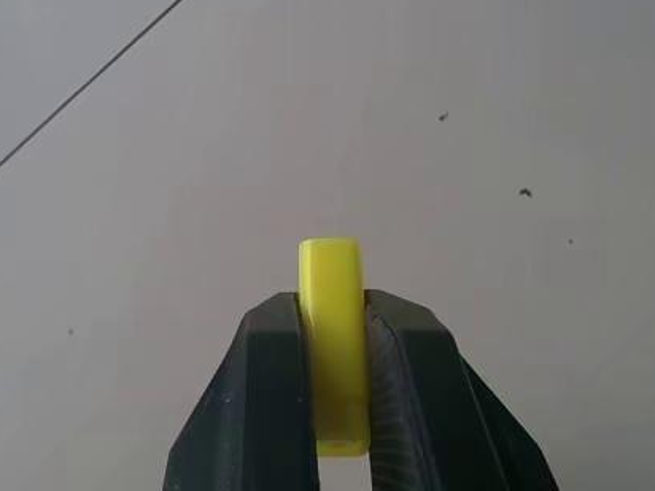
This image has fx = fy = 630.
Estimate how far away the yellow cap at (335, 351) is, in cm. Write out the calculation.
True size ≈ 3.2 cm
Edge pixels: (326, 239), (344, 456)
Size in pixels = √((344 - 326)² + (456 - 239)²) = 218 px
Depth = focal length · true size / size in pixels = 630 · 3.2 / 218 = 9.2 cm
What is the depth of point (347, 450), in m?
0.086
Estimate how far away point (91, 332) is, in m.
0.157
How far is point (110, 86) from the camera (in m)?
0.216
